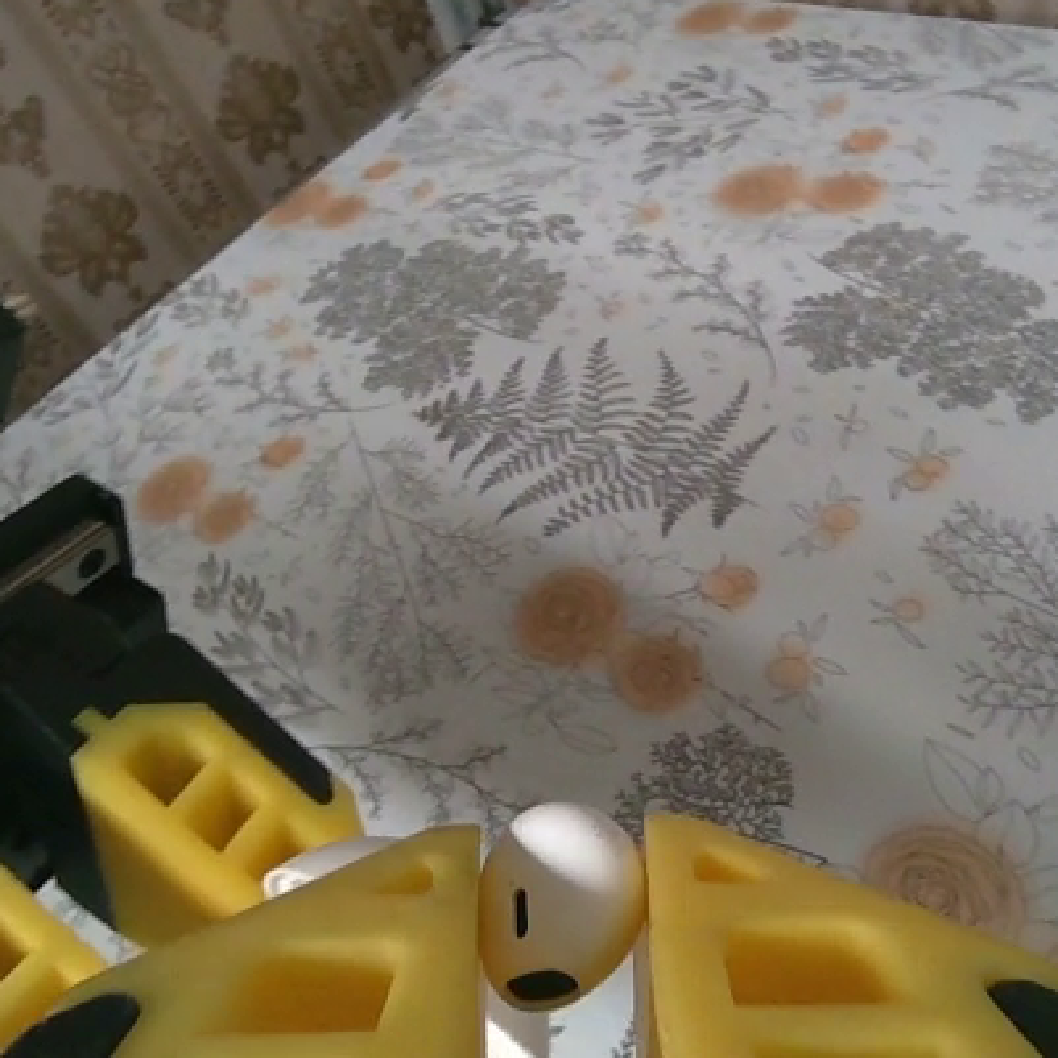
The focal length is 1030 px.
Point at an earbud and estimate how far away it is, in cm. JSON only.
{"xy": [565, 871], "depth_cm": 8.0}
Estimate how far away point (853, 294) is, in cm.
42.0
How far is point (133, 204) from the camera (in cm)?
64.6
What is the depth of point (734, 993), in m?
0.064
